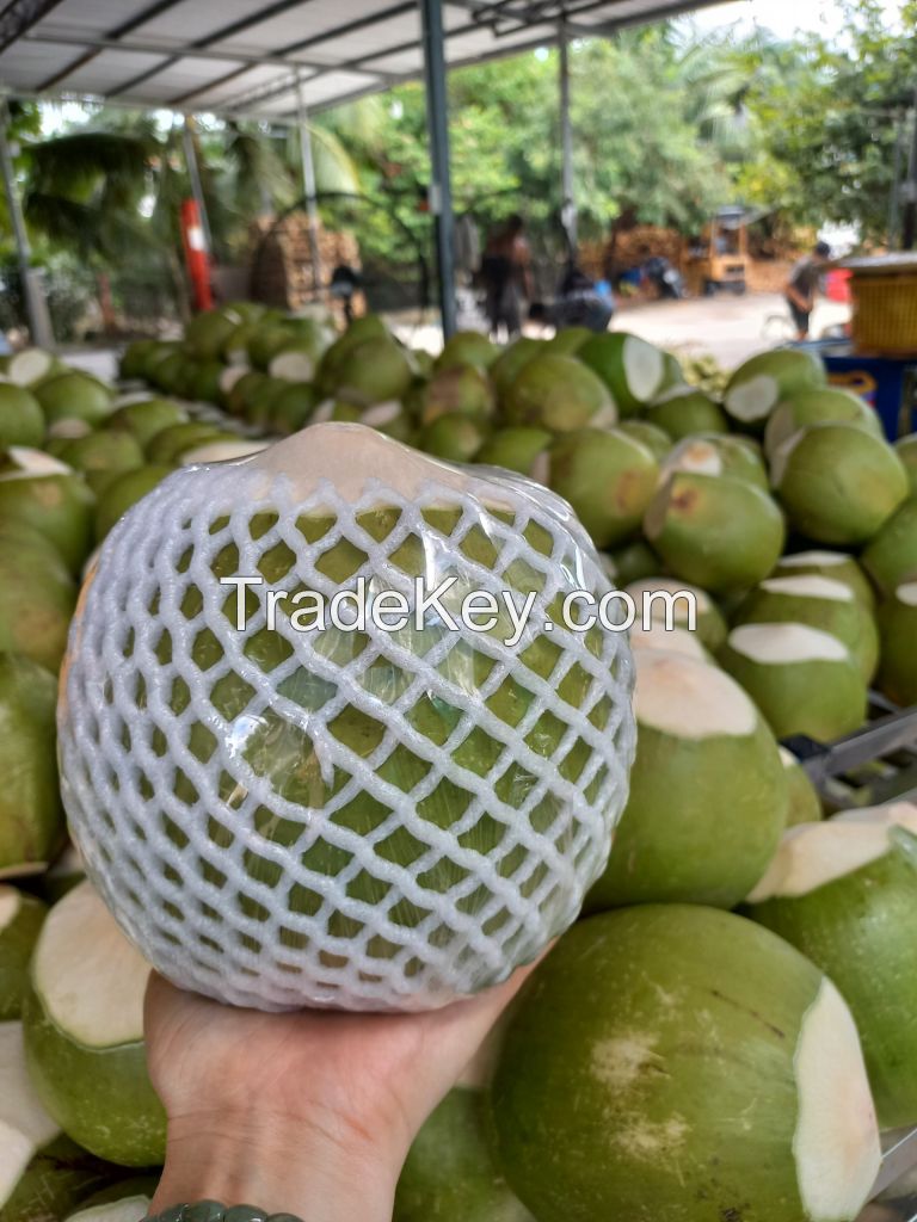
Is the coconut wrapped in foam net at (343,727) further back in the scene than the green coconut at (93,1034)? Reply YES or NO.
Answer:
NO
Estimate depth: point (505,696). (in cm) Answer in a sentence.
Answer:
From the lens, point (505,696) is about 41.0 centimetres away.
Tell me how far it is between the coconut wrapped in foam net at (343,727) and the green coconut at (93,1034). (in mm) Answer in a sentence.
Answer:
As the crow flies, the coconut wrapped in foam net at (343,727) to the green coconut at (93,1034) is 183 millimetres.
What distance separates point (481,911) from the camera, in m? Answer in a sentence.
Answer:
The distance from the camera to point (481,911) is 0.415 metres.
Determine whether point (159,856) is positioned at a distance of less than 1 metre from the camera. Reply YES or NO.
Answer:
YES
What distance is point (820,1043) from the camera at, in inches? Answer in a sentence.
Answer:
From the lens, point (820,1043) is about 18.3 inches away.
